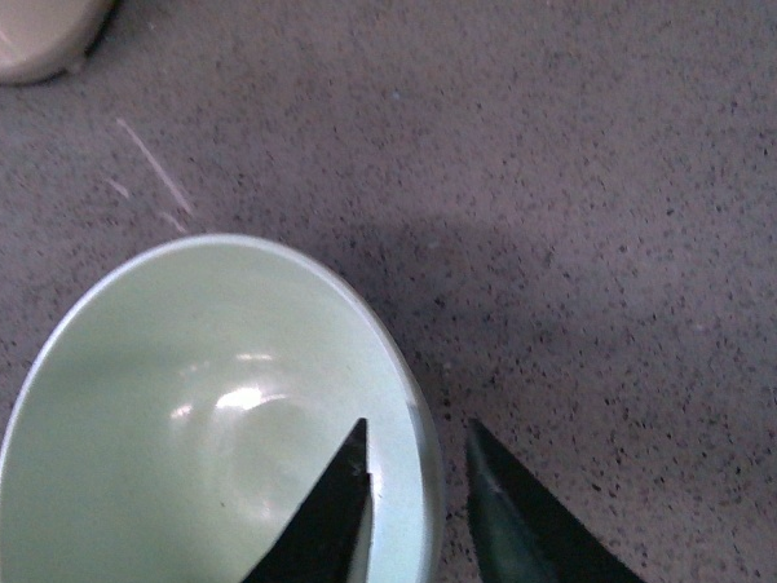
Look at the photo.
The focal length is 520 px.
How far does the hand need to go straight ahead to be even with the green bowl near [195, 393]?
around 7.9 centimeters

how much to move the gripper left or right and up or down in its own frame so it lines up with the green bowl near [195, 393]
7.2 centimeters left; 5.4 centimeters down

